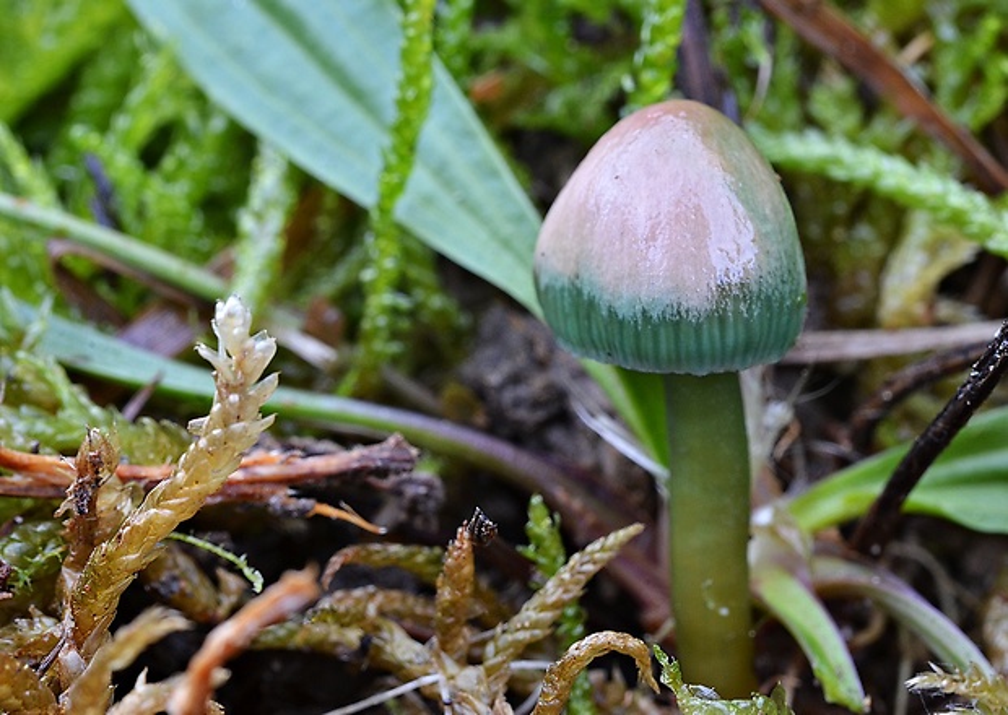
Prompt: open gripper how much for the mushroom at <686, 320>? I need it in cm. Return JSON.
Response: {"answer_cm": 1.3}

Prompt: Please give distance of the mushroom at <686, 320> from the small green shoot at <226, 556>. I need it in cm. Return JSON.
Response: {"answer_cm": 2.9}

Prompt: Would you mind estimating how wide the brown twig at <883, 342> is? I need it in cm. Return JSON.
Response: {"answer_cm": 0.2}

